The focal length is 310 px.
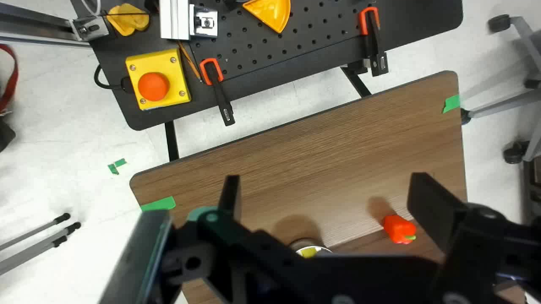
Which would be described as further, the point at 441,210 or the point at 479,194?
the point at 479,194

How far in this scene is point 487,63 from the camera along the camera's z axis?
128.4 centimetres

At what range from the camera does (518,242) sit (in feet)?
0.362

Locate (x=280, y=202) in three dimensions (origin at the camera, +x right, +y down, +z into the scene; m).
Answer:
(0.016, 0.097, 0.609)

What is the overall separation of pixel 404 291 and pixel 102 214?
1.400m

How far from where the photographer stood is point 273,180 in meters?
0.593

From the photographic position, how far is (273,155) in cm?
57.8

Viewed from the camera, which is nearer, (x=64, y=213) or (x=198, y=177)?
(x=198, y=177)

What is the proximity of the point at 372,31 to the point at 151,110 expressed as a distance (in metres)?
0.376

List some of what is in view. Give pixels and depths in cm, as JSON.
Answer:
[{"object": "table", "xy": [317, 143], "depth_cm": 58.5}]

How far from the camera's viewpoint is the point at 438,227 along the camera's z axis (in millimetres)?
136

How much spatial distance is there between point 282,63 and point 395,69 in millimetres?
884

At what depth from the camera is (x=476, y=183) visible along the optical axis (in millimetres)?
1487

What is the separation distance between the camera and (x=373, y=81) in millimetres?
1229

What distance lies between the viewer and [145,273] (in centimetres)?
8.6

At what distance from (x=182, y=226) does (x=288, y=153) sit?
1.540ft

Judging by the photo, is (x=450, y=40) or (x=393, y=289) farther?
(x=450, y=40)

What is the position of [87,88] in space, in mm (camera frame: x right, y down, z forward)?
(-652, -230, 1100)
